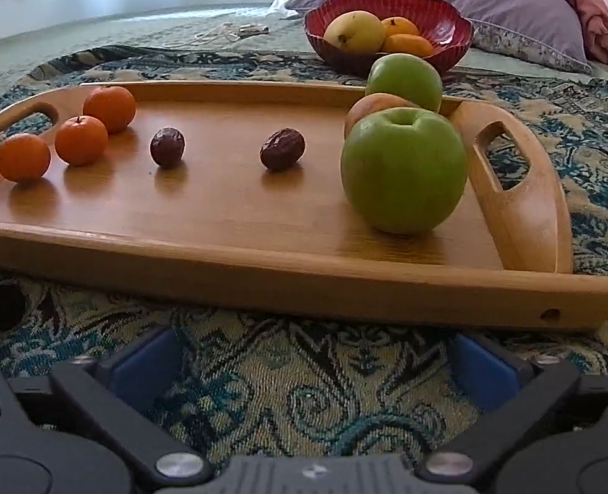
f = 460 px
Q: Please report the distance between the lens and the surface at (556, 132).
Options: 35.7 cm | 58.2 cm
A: 35.7 cm
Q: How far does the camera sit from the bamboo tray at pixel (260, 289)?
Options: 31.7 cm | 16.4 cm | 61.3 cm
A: 16.4 cm
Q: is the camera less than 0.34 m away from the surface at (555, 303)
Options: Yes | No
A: Yes
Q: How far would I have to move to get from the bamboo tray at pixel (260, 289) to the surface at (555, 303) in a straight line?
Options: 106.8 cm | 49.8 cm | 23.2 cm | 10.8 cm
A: 10.8 cm
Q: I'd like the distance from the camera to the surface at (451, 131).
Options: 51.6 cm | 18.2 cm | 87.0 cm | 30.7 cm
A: 18.2 cm
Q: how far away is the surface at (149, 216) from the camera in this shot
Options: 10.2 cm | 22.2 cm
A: 22.2 cm
